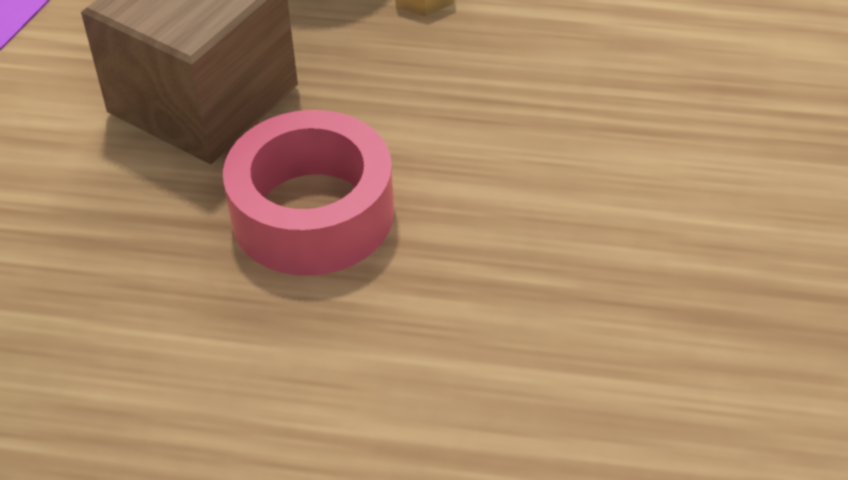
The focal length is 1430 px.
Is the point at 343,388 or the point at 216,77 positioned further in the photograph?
the point at 216,77

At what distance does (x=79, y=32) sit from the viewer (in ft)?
1.552

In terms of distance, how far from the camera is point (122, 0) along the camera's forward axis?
1.365 feet

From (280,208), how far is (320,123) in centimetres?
3.5

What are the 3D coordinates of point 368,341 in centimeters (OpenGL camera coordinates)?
(-1.5, -2.7, -38.4)

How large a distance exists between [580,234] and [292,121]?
8.9cm

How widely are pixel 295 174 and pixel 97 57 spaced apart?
0.069 m

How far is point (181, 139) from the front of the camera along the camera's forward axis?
1.406 feet

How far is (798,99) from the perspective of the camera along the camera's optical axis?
44.2cm

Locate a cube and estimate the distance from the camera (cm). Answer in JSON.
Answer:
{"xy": [192, 66], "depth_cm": 39.9}

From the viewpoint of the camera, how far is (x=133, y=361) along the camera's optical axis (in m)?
0.381

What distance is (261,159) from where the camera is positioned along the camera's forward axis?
41.0cm

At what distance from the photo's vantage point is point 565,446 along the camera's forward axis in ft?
1.180

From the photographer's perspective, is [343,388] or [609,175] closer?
[343,388]

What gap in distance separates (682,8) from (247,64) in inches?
5.85

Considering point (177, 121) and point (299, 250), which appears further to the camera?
point (177, 121)

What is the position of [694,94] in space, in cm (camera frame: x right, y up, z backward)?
(8.4, 4.5, -44.5)

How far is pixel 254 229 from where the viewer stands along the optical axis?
39.2 cm
